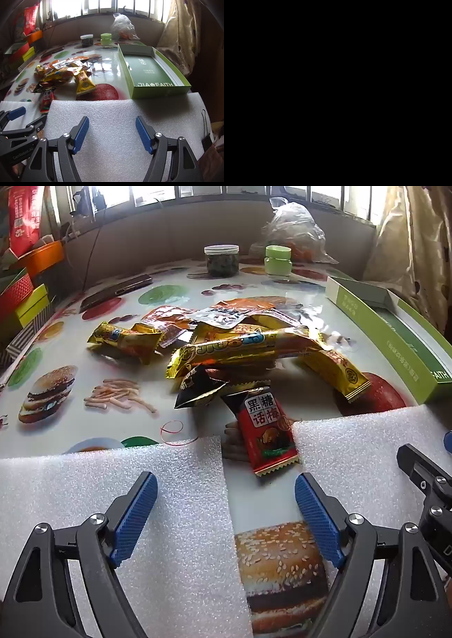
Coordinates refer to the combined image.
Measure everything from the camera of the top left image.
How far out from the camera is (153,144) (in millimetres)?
63

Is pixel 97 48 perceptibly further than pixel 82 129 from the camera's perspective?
Yes

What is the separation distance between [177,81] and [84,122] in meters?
0.239

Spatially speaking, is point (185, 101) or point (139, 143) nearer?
point (139, 143)

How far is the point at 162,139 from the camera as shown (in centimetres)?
6.3

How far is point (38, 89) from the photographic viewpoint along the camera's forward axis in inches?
5.85

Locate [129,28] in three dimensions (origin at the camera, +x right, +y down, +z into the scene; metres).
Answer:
(0.110, -0.422, 0.415)

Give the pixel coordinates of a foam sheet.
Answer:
[119, 119]

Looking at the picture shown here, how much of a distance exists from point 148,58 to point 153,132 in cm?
28.6

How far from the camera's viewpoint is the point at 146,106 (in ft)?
0.463

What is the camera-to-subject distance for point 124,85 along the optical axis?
0.183m

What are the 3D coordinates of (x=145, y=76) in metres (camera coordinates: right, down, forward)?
(0.086, -0.046, 0.202)

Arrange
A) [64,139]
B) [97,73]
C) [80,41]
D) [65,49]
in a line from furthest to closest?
[80,41], [65,49], [97,73], [64,139]

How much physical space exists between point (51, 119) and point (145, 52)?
1.259 feet

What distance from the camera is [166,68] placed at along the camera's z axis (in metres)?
0.223

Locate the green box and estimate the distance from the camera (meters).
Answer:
[151,70], 0.224 meters

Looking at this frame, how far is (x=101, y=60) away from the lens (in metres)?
0.264

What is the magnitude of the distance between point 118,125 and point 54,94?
15.4cm

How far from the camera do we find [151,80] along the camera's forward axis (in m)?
0.192
